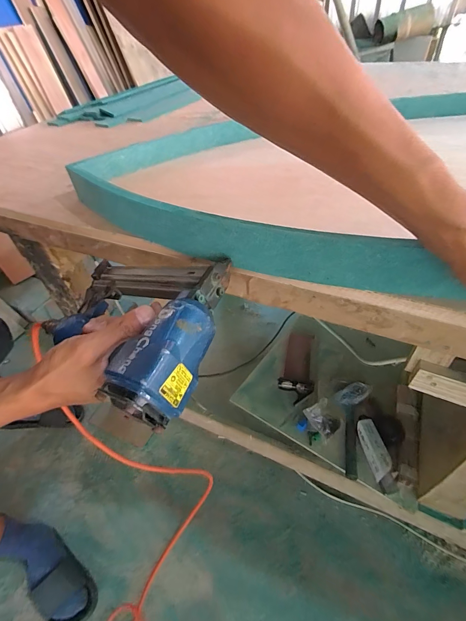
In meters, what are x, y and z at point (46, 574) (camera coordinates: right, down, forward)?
(-0.447, 0.634, 0.751)

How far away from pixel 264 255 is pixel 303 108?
0.458 feet

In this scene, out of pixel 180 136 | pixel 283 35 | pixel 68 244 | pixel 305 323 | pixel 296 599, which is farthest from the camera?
pixel 305 323

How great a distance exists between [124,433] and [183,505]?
1.007 ft

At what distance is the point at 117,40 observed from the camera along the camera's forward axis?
1.957m

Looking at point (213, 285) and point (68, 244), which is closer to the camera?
point (213, 285)

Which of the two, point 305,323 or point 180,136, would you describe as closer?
point 180,136

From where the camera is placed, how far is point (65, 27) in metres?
1.655

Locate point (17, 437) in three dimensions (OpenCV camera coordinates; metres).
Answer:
(-0.730, 0.432, 1.059)

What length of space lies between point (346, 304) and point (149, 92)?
0.902 m

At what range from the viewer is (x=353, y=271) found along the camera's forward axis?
284mm

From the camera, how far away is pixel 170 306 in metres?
0.267

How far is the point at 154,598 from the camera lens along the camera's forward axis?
2.539ft

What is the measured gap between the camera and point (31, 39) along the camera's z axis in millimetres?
1490

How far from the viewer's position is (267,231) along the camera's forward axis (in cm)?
28.7

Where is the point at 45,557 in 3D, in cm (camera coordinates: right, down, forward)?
(-46.1, 60.7, 76.8)

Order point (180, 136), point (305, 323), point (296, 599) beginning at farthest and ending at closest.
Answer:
1. point (305, 323)
2. point (296, 599)
3. point (180, 136)

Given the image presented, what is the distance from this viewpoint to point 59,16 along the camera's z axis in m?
1.636

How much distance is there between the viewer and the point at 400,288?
0.917 ft

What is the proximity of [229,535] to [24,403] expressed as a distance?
78.0 centimetres

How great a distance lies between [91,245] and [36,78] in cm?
157.1

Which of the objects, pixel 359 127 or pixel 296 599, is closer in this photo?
pixel 359 127

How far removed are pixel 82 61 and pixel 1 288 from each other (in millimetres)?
1323
